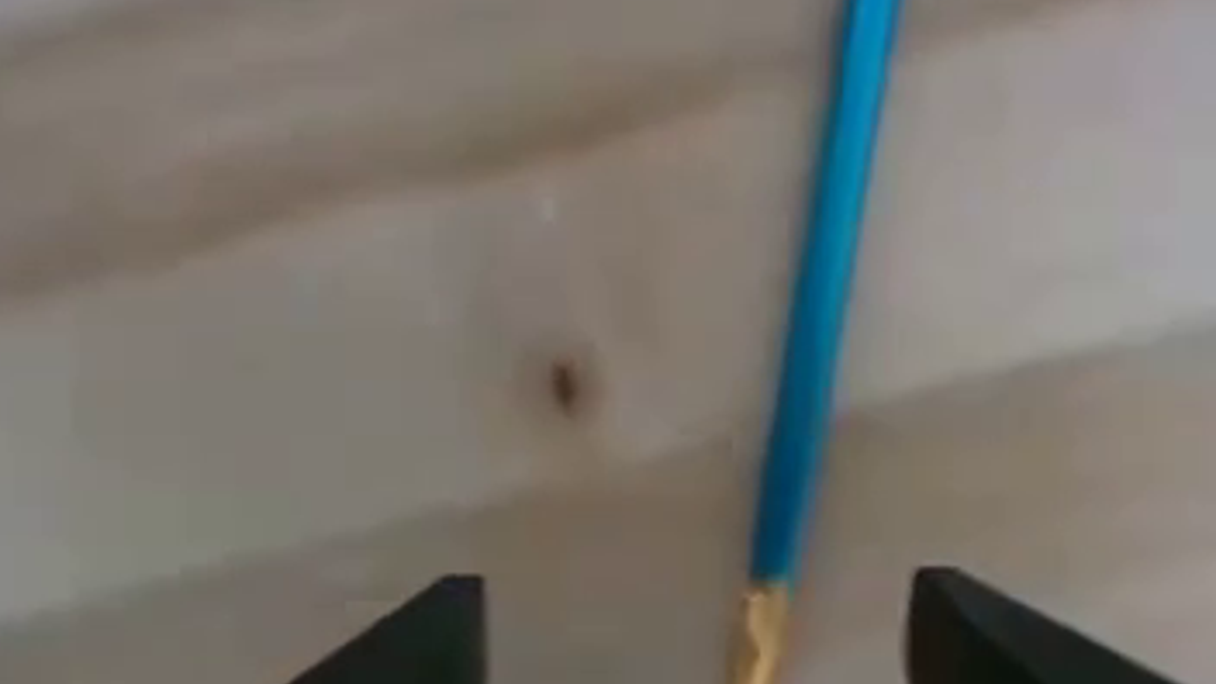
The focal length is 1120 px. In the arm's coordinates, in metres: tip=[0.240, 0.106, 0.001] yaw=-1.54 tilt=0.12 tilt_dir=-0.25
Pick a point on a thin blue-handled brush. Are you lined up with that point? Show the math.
Thin blue-handled brush: pixel (820, 347)
Spot straight below the gripper: (708, 573)
Gap right in the image ≈ 0.011 m
Gap up in the image ≈ 0.026 m
Image right, in the arm's axes = (cos(yaw), sin(yaw)) = (cos(-1.54), sin(-1.54)) = (0.031, -1.000)
Image up, in the arm's axes = (-sin(yaw), cos(yaw)) = (1.000, 0.031)
Move = gap right × image right + gap up × image up = 0.011 × (0.031, -1.000) + 0.026 × (1.000, 0.031) = (0.026, -0.010) m
Target = tip + move = (0.240, 0.106) + (0.026, -0.010) = (0.266, 0.096) m
Distance to move = √(0.026² + (-0.010)²) = 0.028 m
Lined up (within 0.02 m)? 0.028 ≥ 0.02, so no
